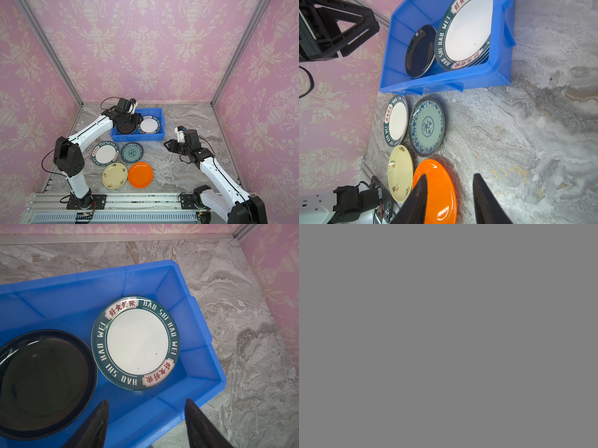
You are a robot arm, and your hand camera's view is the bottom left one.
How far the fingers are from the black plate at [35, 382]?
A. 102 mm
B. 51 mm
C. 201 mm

C.

